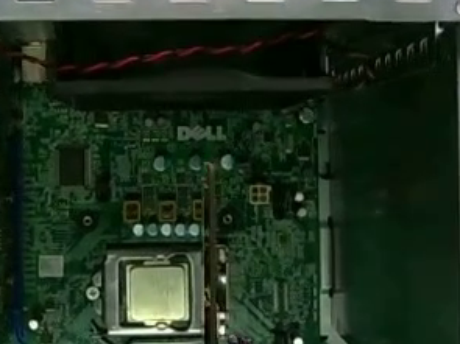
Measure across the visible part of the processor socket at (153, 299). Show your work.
Actual span ~ 4.7 cm
Endpoints: (153, 248), (153, 336)
Span in the image = 336 - 248 = 88 px
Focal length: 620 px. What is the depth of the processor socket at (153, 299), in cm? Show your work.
Distance = focal length * actual span / span in the image = 620 * 4.7 / 88 = 33.1 cm
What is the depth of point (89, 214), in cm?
33.1
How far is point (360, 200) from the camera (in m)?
0.291
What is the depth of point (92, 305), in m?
0.330
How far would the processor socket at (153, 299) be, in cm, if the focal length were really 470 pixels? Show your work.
Distance = focal length * actual span / span in the image = 470 * 4.7 / 88 = 25.1 cm
